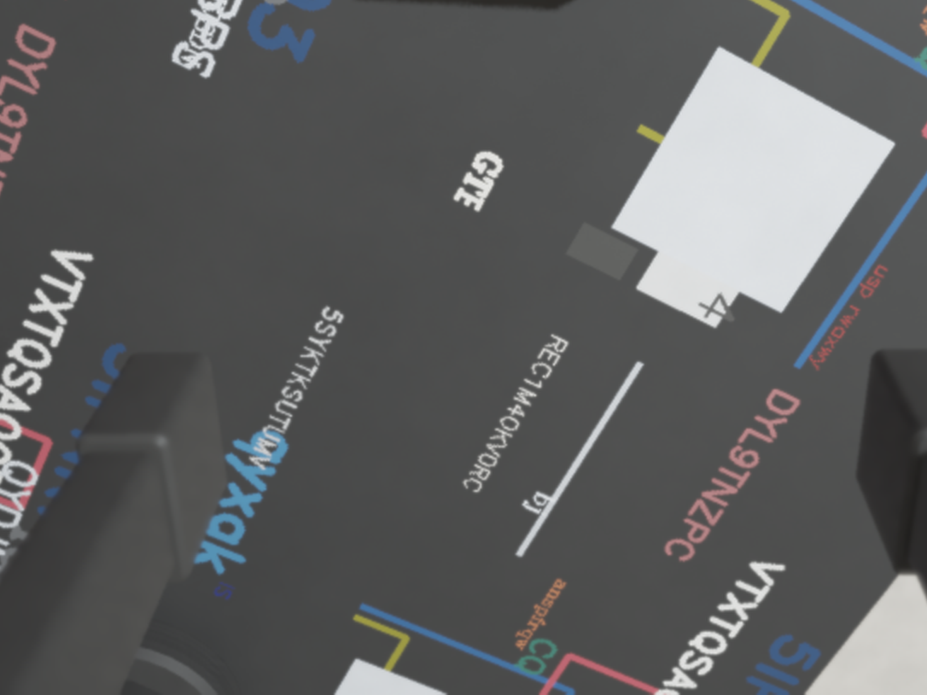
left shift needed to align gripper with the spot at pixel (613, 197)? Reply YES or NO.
NO.
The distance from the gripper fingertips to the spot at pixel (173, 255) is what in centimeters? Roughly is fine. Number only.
33
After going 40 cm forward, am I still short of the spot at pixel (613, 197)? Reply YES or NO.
NO.
